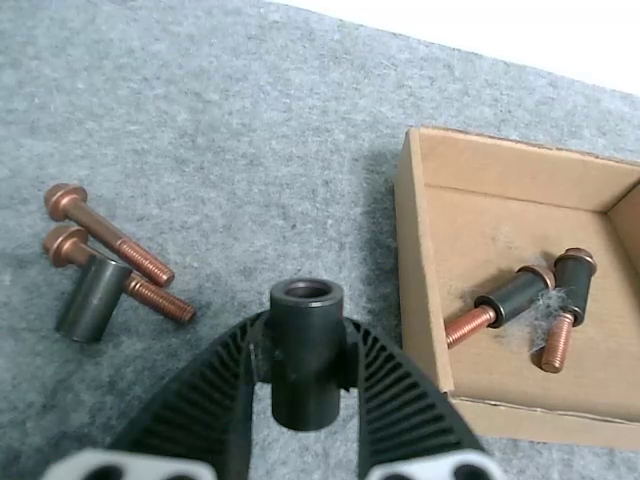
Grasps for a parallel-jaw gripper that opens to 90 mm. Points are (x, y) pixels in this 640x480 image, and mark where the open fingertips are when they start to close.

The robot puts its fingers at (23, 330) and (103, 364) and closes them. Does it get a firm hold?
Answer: No

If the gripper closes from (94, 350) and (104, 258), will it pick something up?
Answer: No

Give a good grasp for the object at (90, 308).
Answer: [[49, 292], [139, 322]]

